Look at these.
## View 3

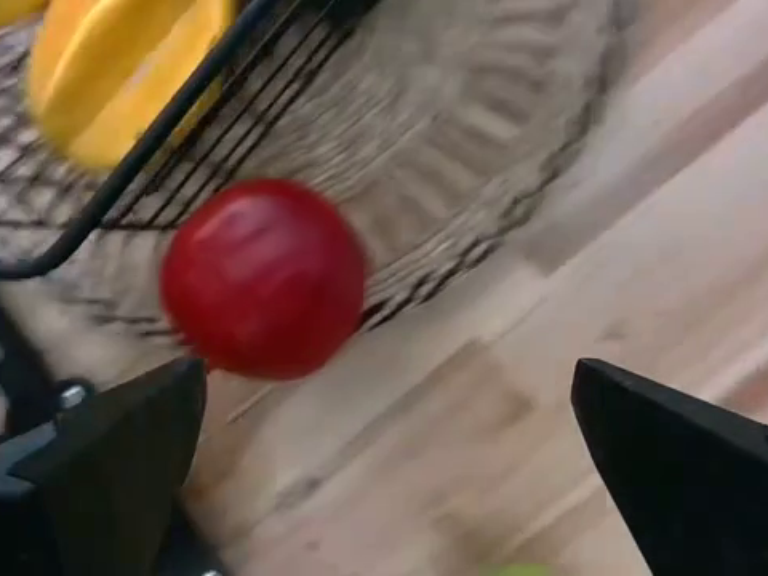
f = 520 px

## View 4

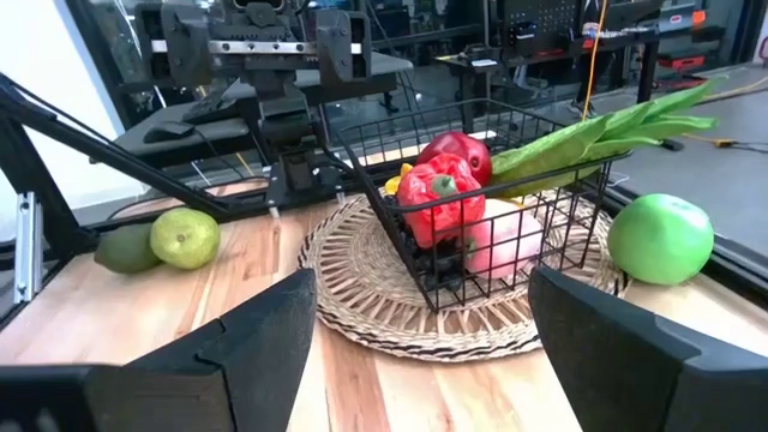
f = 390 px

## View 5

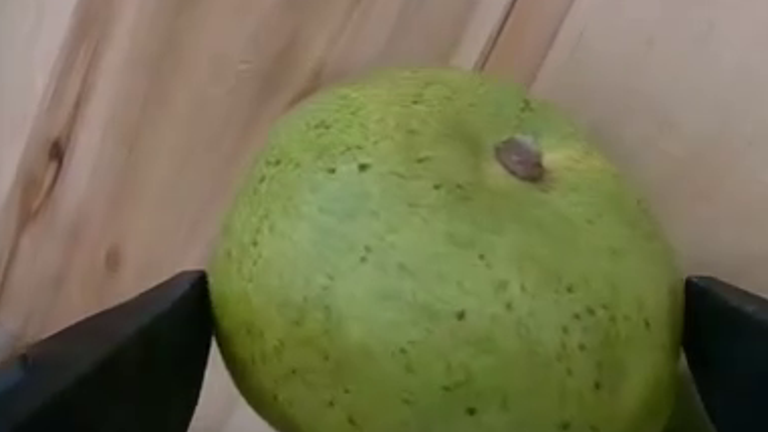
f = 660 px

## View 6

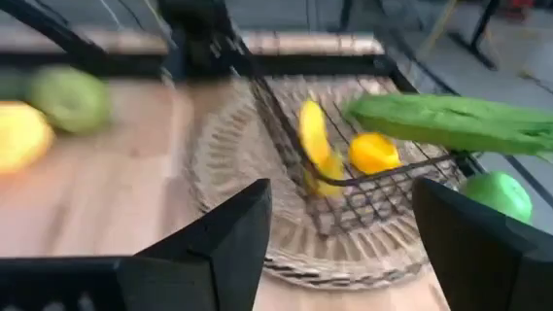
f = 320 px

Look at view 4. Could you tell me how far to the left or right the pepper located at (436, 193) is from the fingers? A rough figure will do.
right: 1 in
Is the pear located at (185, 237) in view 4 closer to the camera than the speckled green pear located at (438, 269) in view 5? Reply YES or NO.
NO
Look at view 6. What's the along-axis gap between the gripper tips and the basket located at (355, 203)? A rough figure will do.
9 in
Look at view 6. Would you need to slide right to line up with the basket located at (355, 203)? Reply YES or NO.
YES
